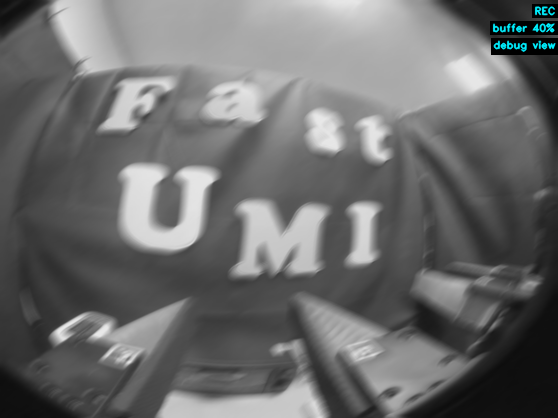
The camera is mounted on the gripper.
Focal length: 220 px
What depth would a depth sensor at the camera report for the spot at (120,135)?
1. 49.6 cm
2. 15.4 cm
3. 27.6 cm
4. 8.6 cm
1

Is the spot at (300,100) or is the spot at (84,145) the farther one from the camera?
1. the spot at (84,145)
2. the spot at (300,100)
2

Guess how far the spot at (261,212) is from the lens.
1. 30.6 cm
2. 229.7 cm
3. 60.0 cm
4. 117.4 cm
3

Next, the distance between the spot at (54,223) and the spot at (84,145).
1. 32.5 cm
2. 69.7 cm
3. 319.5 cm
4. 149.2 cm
1

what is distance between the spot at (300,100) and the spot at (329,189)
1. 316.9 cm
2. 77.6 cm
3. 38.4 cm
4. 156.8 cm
3

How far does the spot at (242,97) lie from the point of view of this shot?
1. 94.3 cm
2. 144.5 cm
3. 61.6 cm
3

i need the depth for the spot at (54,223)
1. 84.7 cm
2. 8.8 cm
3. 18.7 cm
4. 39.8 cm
4

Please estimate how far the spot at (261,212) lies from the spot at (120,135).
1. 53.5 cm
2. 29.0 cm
1

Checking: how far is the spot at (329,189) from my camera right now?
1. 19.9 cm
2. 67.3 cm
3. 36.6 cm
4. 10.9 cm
2

